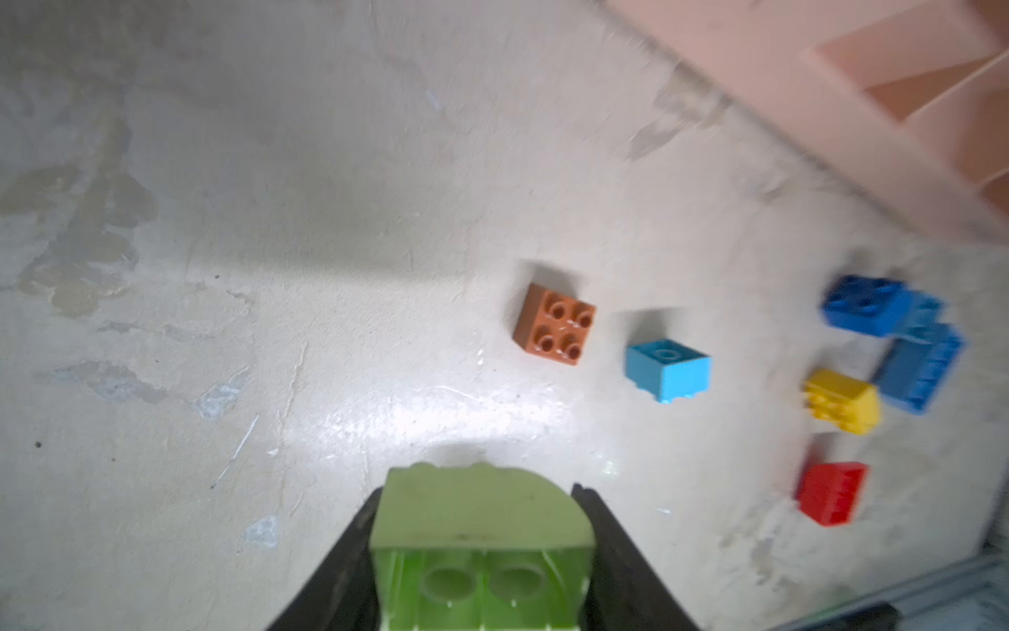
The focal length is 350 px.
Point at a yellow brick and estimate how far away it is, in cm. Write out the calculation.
Location: (842, 399)
Endpoints: (835, 424), (850, 377)
Apparent size = sqrt((850 - 835)**2 + (424 - 377)**2) = 49 px
True size ~ 3.3 cm
Distance = focal length * true size / apparent size = 350 * 3.3 / 49 = 23.6 cm
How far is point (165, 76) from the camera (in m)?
0.13
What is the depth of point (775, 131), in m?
0.20
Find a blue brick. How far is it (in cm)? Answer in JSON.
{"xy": [667, 369], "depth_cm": 18.4}
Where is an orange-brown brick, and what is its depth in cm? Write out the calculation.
Location: (555, 321)
Endpoints: (520, 314), (586, 337)
Apparent size = sqrt((586 - 520)**2 + (337 - 314)**2) = 70 px
True size ~ 3.5 cm
Distance = focal length * true size / apparent size = 350 * 3.5 / 70 = 17.5 cm
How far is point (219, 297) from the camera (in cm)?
14.7
